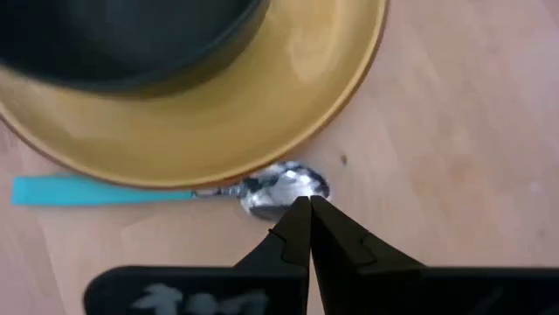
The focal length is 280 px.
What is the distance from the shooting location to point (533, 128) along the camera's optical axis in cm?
19.0

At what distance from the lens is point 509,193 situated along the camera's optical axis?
0.184 meters

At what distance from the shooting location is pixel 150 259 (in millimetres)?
179

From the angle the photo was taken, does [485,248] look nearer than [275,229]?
No

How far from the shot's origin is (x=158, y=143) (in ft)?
0.594

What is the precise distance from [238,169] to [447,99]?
149 mm

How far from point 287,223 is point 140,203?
0.139m

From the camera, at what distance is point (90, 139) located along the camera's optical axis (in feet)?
0.582

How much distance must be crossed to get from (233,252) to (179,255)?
0.034 metres

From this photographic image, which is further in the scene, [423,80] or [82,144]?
[423,80]

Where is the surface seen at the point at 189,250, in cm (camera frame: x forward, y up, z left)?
(18.0, -5.9, 5.8)

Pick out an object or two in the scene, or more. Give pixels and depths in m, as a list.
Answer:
- spoon [279, 190]: 0.172 m
- light-blue handle [88, 192]: 0.177 m

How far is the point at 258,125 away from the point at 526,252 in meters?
0.189

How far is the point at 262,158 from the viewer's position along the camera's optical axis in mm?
160

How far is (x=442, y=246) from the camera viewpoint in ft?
0.592

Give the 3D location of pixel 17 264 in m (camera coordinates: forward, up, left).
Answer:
(0.179, -0.068, 0.167)

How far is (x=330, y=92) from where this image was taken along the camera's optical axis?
17.3 cm

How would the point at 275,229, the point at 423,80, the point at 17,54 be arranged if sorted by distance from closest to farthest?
the point at 275,229 < the point at 17,54 < the point at 423,80
